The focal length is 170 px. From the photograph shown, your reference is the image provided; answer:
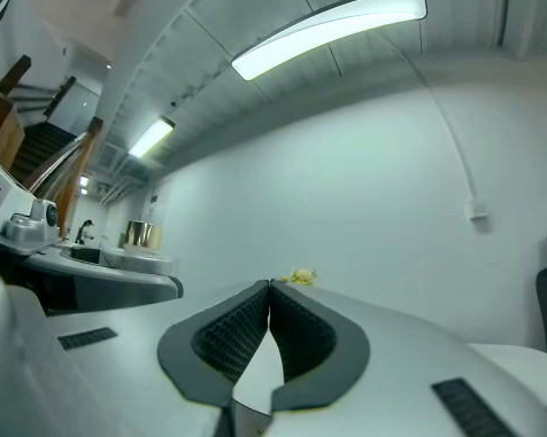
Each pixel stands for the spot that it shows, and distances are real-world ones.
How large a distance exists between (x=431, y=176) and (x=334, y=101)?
0.912 metres

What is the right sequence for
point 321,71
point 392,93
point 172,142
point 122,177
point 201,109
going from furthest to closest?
1. point 122,177
2. point 172,142
3. point 201,109
4. point 321,71
5. point 392,93

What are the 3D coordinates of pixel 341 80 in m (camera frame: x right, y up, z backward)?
(0.602, 1.162, -1.139)

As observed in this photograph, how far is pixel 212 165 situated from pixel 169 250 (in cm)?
114.9

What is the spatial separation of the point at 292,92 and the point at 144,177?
355.8 cm

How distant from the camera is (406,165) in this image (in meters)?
0.784

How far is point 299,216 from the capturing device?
1.101 metres

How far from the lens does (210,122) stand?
1944 mm

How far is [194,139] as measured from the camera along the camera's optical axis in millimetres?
2311

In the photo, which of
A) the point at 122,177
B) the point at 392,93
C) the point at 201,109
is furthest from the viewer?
the point at 122,177

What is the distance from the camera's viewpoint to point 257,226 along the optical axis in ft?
4.166

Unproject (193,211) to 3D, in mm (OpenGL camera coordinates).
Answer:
(-884, 59, -1825)

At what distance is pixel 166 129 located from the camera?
1.558 meters

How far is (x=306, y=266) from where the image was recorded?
39.22 inches

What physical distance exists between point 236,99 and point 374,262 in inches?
75.67

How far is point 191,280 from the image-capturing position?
1.554 metres

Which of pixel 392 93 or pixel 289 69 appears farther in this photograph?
pixel 289 69

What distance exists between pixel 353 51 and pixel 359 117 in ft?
2.154

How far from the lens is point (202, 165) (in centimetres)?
199.7

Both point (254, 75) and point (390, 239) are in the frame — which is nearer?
point (390, 239)

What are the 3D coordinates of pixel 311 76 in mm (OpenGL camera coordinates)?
(365, 1295, -1244)

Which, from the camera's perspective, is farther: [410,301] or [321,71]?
[321,71]

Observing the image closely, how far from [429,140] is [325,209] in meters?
0.739
